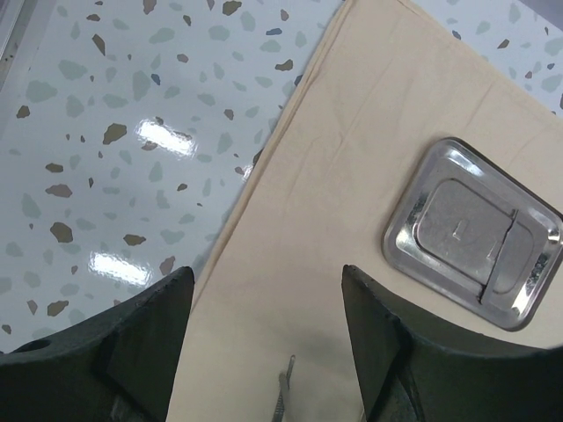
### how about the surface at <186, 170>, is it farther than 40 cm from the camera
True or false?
False.

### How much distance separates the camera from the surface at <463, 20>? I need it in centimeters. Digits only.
38.6

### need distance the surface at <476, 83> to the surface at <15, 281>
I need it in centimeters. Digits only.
51.8

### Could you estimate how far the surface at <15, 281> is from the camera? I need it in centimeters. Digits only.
30.3

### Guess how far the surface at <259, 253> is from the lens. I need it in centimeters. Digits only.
35.2

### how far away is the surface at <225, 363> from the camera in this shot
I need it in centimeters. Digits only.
35.5

